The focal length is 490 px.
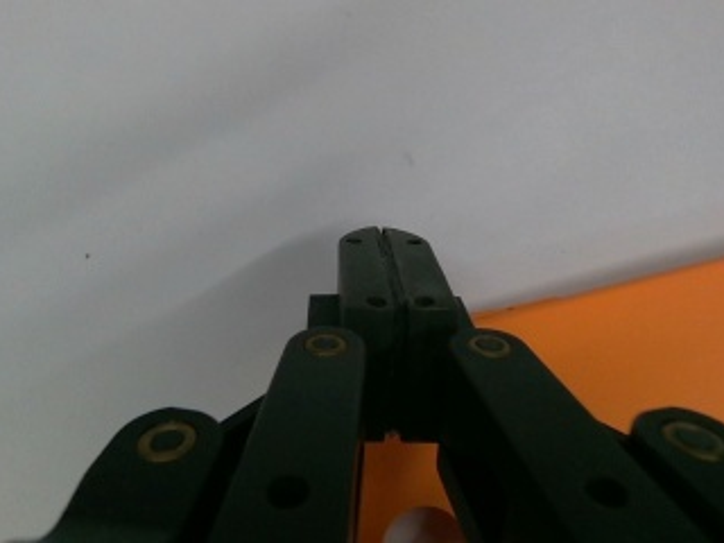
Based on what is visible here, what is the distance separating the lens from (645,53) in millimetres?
132

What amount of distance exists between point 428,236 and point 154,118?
7.3 centimetres

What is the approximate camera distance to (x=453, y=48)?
127mm

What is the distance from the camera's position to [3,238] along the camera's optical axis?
0.370ft

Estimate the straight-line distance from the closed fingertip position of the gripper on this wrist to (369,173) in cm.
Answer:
2.9

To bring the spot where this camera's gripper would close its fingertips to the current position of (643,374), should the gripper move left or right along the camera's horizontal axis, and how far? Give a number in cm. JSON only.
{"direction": "right", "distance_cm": 5.4}

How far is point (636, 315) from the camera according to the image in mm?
108

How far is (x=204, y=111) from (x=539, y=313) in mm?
92

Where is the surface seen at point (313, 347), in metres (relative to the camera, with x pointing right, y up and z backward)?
(-0.007, -0.011, -0.072)

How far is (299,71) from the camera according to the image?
0.405 ft

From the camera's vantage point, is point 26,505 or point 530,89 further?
point 530,89

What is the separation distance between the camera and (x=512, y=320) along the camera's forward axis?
0.108m

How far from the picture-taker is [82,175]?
0.381 feet

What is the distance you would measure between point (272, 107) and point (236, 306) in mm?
50

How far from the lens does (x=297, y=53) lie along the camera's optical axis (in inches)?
4.88

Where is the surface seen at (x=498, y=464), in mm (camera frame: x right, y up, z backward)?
(17, -24, -61)

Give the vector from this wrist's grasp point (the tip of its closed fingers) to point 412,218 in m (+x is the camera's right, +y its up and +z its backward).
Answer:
(0.006, 0.015, -0.010)

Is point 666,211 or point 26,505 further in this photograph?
point 666,211

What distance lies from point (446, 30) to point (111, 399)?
123 millimetres

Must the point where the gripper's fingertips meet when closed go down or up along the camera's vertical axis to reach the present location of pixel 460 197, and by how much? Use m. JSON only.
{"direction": "up", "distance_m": 0.020}

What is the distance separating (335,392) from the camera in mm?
63

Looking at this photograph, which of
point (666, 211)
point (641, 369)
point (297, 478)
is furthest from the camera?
point (666, 211)

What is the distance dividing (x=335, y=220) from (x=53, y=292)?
0.225 feet

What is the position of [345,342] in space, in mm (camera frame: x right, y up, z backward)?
(-3, -11, -73)

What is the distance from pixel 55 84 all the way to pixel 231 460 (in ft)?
0.351

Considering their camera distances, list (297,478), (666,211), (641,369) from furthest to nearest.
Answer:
(666,211), (641,369), (297,478)
